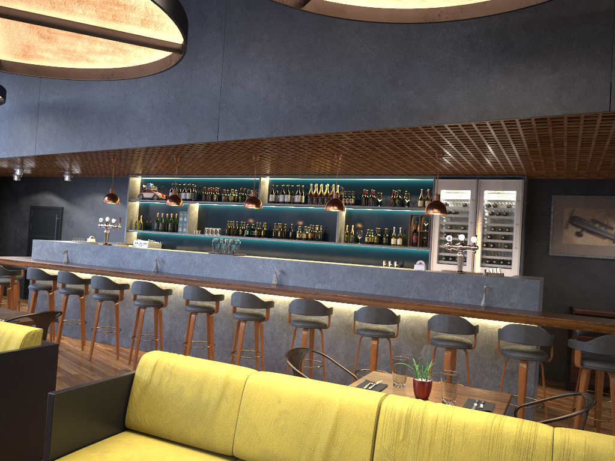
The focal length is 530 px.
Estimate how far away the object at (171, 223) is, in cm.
975.3
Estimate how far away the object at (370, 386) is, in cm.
330.6
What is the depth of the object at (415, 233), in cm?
780.7
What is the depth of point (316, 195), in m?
8.450
